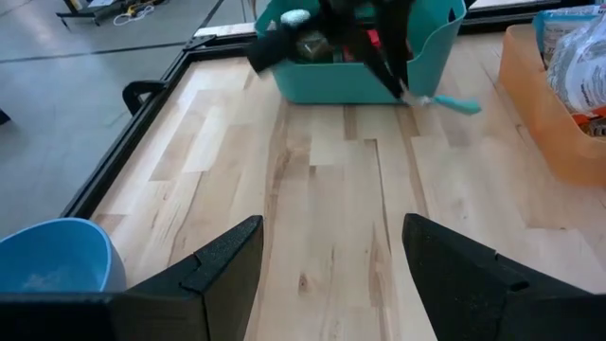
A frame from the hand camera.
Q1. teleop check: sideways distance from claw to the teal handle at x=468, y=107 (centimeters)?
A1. right 21 centimeters

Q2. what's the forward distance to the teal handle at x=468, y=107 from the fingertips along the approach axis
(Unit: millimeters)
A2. approx. 325 millimeters

